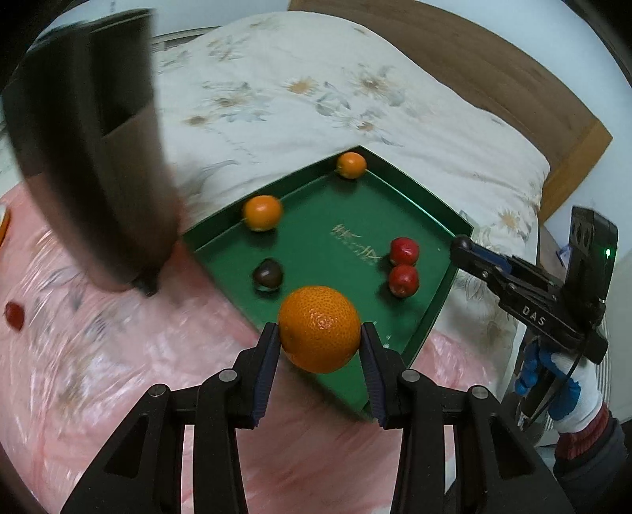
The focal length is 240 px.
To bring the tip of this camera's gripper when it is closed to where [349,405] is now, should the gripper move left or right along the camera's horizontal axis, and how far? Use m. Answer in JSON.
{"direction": "right", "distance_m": 0.023}

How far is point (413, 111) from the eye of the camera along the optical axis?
486 mm

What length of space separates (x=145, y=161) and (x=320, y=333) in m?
0.172

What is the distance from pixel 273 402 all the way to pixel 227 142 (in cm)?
34.0

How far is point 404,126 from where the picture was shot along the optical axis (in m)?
0.465

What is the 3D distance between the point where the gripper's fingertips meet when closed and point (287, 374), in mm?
71

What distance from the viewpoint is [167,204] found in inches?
7.79

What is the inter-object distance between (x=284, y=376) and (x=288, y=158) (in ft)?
0.917

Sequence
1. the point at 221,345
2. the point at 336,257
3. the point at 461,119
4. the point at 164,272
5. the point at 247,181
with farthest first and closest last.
1. the point at 461,119
2. the point at 247,181
3. the point at 336,257
4. the point at 164,272
5. the point at 221,345

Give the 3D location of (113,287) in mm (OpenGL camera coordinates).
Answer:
(-200, -20, -176)

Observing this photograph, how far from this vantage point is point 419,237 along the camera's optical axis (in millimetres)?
301

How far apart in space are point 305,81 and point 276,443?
0.668m

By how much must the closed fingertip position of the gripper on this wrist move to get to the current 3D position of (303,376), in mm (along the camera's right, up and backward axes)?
(-10, -52, -48)

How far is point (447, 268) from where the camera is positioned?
0.280 m

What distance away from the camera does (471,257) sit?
18.0cm

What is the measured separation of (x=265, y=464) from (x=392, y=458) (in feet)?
0.320

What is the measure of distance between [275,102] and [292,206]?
312 mm

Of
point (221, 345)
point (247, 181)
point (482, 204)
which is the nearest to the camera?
point (221, 345)

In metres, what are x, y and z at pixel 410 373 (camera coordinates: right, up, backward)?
(0.033, -0.038, -0.076)

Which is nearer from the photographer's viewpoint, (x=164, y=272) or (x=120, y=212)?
(x=120, y=212)

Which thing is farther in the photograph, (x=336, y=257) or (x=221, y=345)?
(x=336, y=257)

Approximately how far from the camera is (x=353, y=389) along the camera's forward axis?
0.597 feet

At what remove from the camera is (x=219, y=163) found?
0.285 meters

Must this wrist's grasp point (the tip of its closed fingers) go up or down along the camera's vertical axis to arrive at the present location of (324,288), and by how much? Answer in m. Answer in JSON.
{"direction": "up", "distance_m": 0.024}

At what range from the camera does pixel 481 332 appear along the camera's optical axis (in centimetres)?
23.1

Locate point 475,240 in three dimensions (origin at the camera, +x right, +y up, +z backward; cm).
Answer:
(25.1, 4.1, -32.4)

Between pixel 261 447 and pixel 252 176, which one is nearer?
pixel 261 447
